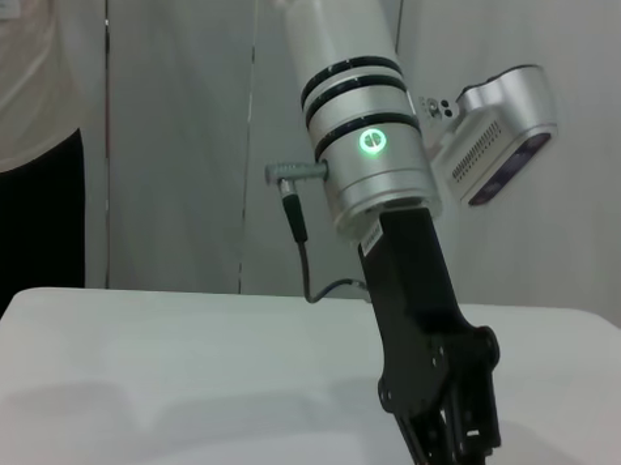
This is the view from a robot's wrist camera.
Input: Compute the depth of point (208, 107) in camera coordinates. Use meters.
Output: Approximately 1.48m.
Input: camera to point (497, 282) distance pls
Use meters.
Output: Approximately 1.09m.
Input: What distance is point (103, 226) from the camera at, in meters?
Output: Approximately 1.53m.
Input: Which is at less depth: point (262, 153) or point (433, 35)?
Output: Point (433, 35).
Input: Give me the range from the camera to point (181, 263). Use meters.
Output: Approximately 1.57m.
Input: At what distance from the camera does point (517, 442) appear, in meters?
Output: Approximately 0.54m.
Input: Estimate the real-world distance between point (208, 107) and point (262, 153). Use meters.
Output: Approximately 0.13m.
